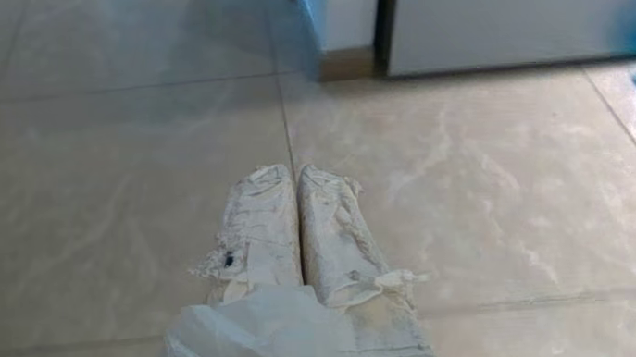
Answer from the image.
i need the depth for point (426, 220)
Its depth is about 101.2 cm.
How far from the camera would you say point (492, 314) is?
It's roughly 88.9 cm from the lens.
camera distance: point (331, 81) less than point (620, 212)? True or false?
false
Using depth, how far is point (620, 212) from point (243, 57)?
It comes to 79.4 cm.
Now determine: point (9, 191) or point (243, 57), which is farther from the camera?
Point (243, 57) is farther.
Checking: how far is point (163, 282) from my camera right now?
It's roughly 90.8 cm from the lens.
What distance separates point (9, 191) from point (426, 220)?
They're about 74.2 cm apart.
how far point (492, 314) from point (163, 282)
approx 49.2 cm
